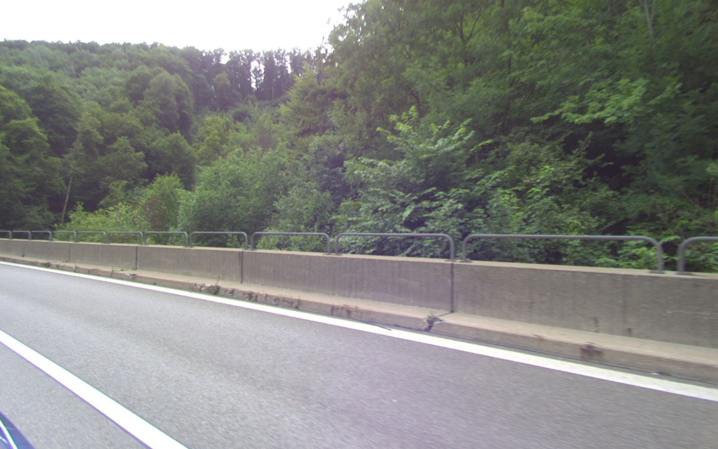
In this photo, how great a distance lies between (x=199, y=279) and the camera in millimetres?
10087

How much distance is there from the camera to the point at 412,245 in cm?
1195

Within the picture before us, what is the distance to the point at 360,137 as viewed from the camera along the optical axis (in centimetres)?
2046

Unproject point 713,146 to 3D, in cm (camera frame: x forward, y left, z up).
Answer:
(1166, -937, 203)

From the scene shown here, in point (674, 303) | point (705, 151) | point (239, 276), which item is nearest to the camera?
point (674, 303)

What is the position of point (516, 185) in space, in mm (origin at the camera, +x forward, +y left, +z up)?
(13530, -4952, 1195)

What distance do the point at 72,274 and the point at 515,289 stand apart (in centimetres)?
1335

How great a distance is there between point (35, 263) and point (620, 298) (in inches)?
726

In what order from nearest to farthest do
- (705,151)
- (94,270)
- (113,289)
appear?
(113,289), (705,151), (94,270)

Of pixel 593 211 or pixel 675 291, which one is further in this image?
pixel 593 211

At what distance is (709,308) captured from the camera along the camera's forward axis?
4414 millimetres

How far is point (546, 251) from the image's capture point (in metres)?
10.8

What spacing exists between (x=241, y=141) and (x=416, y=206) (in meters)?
43.6

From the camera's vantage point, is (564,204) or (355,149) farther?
(355,149)

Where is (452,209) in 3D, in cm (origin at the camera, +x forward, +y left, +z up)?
(1275, -278, 44)

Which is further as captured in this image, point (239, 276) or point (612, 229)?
point (612, 229)

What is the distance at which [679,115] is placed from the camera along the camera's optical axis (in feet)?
37.1

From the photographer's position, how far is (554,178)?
1185 cm

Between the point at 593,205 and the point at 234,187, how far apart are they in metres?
26.1

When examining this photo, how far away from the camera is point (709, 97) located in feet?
36.5

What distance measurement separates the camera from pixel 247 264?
905cm

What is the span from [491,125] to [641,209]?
5.93 m

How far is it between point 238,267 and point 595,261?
8642mm
